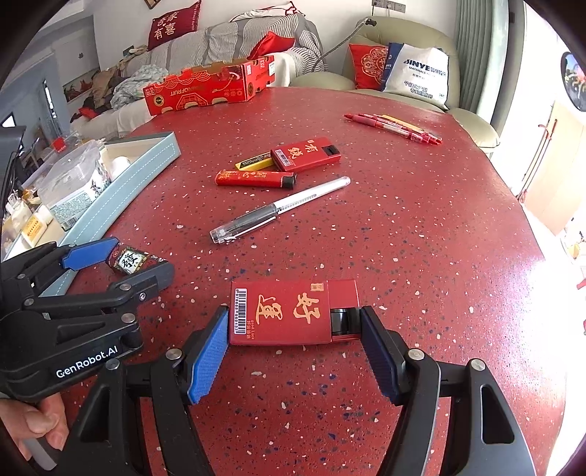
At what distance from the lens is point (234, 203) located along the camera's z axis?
18.9cm

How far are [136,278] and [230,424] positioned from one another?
96 mm

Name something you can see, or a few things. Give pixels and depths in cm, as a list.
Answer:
- flat red lighter (289, 313): 10.9 cm

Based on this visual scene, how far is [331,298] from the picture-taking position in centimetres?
11.3

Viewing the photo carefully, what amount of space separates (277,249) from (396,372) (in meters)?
0.114

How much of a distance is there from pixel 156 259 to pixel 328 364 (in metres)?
0.133

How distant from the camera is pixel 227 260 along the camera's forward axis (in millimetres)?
152

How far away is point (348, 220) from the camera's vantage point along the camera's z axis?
0.570ft

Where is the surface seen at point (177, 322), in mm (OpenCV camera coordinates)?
(-75, 45, 123)

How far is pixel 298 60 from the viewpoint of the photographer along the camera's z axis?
0.867 metres

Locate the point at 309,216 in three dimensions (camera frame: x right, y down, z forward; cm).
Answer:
(1.1, -2.7, 17.7)

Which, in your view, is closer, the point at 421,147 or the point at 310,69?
the point at 421,147

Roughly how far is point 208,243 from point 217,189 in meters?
0.067

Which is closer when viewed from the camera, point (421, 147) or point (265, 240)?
point (265, 240)

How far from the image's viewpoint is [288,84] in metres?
0.824

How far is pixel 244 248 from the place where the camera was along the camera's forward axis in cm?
15.9

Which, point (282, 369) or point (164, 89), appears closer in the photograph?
point (282, 369)

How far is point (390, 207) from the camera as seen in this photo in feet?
0.602
